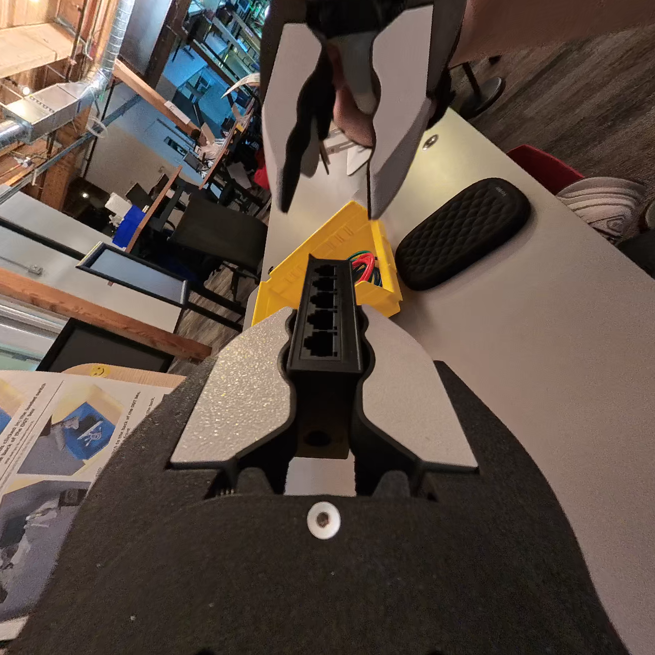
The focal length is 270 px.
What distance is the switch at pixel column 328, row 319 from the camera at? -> ~11.1 centimeters
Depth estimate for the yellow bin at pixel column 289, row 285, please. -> ~63.9 centimeters
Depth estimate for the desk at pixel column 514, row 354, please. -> ~29.2 centimeters
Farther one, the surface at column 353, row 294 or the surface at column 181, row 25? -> the surface at column 181, row 25
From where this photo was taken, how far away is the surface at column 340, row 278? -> ~13.2 centimeters
